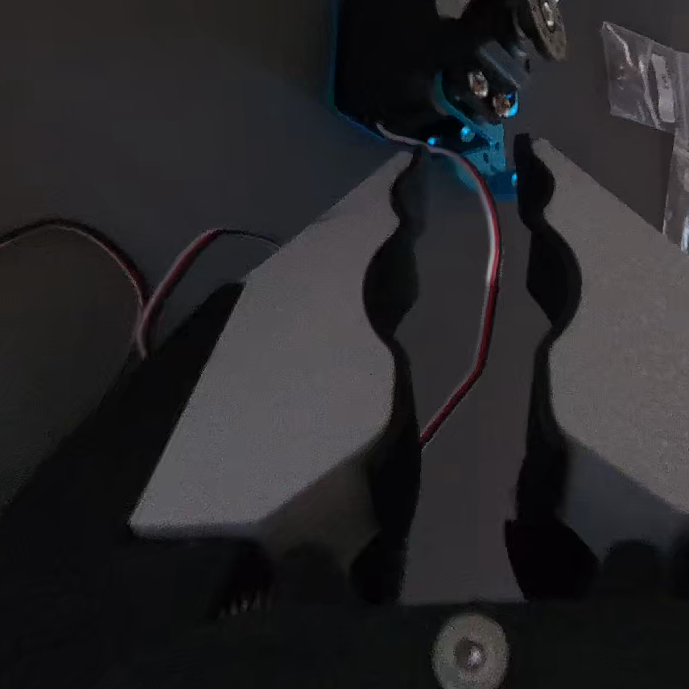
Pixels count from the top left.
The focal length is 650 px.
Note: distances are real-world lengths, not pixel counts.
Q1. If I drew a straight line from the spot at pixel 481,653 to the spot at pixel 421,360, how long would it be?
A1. 0.116 metres

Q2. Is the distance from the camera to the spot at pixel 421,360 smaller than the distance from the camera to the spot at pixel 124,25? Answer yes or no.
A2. no

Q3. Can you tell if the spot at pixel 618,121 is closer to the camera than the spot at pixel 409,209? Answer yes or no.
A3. no

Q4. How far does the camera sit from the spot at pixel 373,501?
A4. 0.078 metres

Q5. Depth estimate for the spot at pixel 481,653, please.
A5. 0.058 metres

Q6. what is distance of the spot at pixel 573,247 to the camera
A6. 0.094 metres

